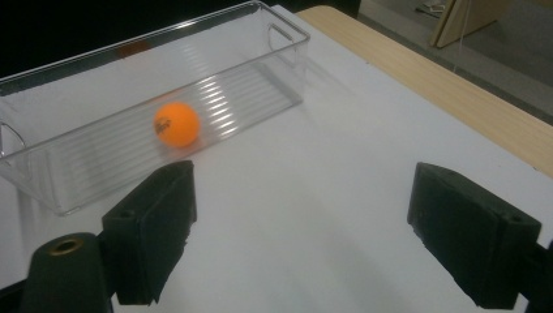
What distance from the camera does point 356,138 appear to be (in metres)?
0.27

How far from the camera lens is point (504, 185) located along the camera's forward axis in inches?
9.36

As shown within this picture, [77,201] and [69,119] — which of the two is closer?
[77,201]

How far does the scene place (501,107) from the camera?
32.7 cm

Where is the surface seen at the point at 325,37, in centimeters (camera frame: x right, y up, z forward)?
(7.0, 16.7, 39.3)

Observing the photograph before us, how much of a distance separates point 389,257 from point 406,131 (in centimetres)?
13.3

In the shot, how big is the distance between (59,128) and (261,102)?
0.20 m

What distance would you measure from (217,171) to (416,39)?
1.77m

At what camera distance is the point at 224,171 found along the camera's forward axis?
0.25 metres

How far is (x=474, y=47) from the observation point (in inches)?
61.20

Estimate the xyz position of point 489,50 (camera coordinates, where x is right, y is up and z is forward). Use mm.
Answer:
(1172, 586, 1534)

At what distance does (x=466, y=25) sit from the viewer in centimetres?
153.8

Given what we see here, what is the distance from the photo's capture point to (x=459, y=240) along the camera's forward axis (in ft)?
0.25

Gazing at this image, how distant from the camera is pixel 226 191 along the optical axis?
0.24 m

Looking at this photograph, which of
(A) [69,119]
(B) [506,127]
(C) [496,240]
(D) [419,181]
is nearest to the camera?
(C) [496,240]

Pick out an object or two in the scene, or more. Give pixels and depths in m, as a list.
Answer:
- ball [176,123]: 0.237 m
- tray [274,64]: 0.247 m

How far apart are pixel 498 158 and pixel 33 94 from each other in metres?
0.42

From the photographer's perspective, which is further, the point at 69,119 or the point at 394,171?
the point at 69,119
